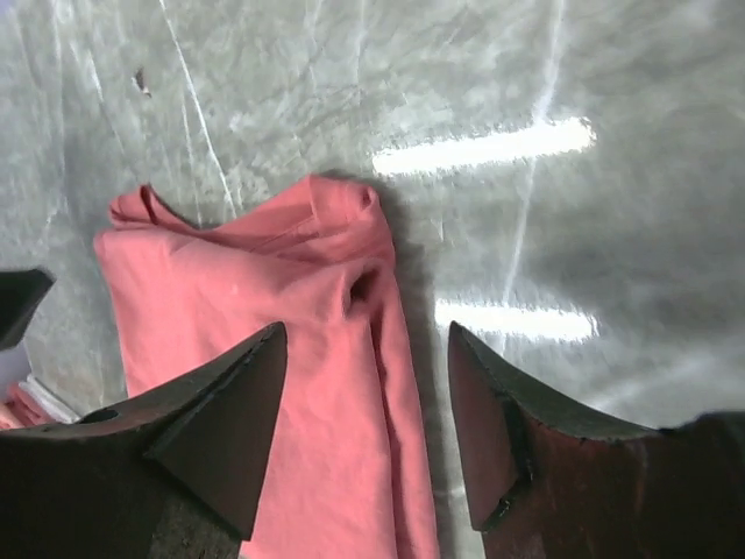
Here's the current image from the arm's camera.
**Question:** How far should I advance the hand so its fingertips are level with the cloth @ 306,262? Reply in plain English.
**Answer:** Along where the gripper points, the separation between its tips and the cloth @ 306,262 is 0.058 m.

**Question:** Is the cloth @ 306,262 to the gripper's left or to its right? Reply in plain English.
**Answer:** From the hand's current position, the cloth @ 306,262 is to the left.

